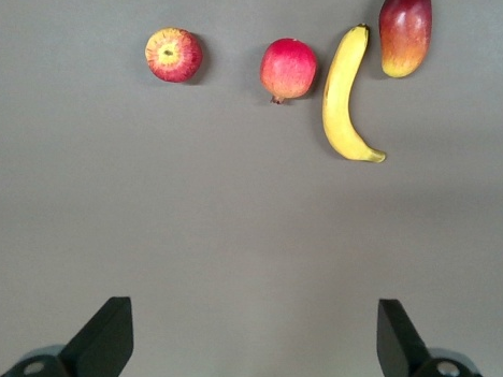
(1) At which pixel can you see a banana, and how far away, in centimeters?
Solution: (344, 95), 56.8 centimetres
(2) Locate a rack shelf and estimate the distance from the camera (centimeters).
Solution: No rack shelf in view, so I can't say.
(3) Find an apple. Give the pixel, then the depth in centimeters.
Solution: (172, 55), 54.2 centimetres
